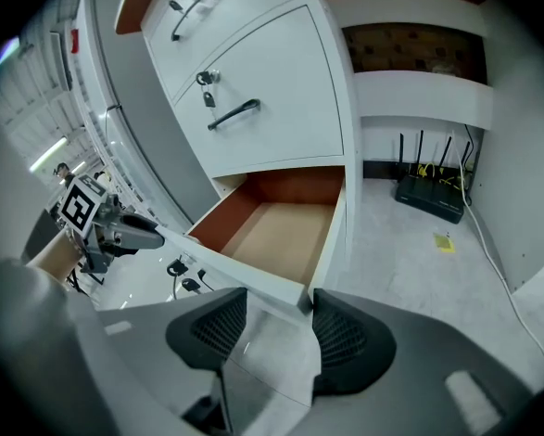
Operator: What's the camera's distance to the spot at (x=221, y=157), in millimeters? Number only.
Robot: 261
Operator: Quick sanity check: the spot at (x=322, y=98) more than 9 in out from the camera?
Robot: Nope.
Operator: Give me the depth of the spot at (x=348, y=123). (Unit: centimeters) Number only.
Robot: 12.2
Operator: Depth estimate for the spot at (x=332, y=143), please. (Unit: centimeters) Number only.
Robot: 14.8
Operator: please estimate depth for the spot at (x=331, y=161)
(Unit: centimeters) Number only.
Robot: 16.3
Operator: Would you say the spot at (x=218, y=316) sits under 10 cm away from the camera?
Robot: Yep.
